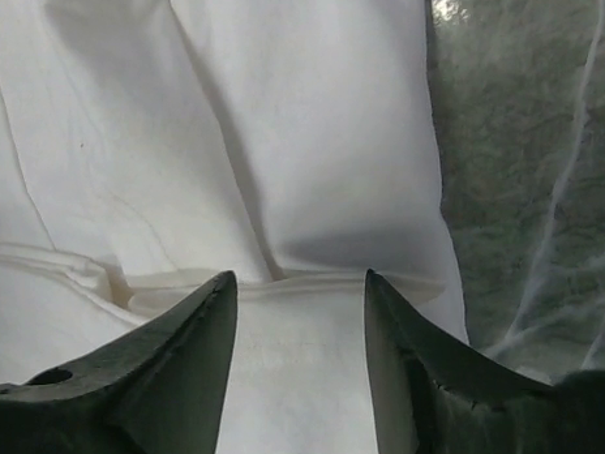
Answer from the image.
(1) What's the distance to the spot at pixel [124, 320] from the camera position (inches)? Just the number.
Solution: 8.6
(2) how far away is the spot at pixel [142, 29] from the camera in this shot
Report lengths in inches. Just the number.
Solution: 5.9
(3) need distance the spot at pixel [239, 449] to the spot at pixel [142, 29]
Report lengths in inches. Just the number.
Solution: 6.9
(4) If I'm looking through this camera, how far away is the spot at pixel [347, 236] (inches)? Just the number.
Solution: 6.3
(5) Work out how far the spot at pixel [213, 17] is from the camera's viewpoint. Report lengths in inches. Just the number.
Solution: 5.8
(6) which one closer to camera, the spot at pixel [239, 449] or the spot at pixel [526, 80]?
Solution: spot at pixel [526, 80]
